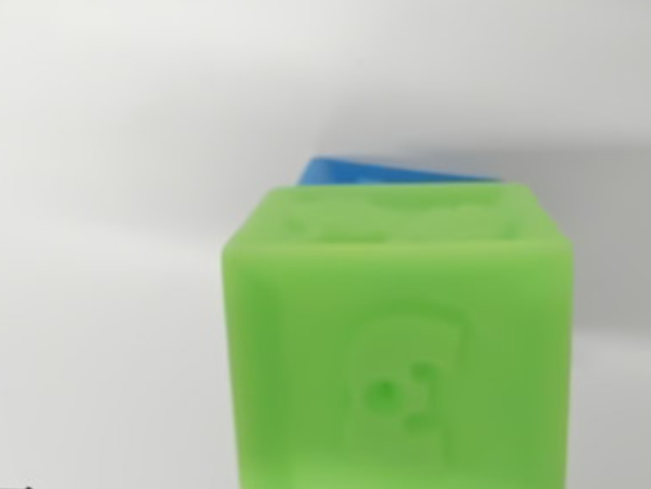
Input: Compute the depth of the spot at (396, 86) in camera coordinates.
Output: 22.8 cm
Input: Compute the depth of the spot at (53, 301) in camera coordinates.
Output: 25.3 cm
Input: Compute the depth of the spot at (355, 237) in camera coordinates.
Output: 14.2 cm
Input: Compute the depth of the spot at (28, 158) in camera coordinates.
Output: 24.4 cm
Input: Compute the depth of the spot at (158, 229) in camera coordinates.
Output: 24.5 cm
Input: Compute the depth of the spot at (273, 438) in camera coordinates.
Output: 14.3 cm
